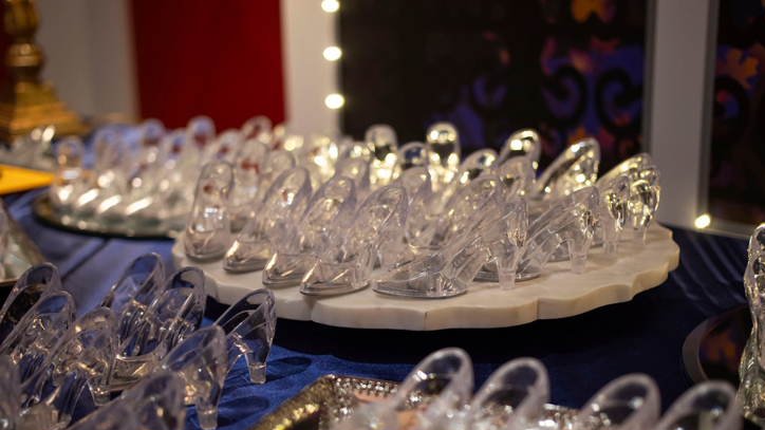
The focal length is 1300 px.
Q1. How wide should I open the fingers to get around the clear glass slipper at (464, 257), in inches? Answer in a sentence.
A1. The width of the clear glass slipper at (464, 257) is 1.6 inches.

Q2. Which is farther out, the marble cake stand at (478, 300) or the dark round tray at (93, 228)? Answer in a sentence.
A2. Of the marble cake stand at (478, 300) and the dark round tray at (93, 228), the camera is farther from the dark round tray.

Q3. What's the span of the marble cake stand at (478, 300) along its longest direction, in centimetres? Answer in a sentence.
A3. End to end, the marble cake stand at (478, 300) spans about 28.6 centimetres.

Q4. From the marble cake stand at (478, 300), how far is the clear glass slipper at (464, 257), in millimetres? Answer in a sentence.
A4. The marble cake stand at (478, 300) and the clear glass slipper at (464, 257) sit about 28 millimetres from each other.

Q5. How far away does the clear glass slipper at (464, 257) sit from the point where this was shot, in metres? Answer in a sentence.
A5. The camera sees the clear glass slipper at (464, 257) at a depth of 0.745 metres.

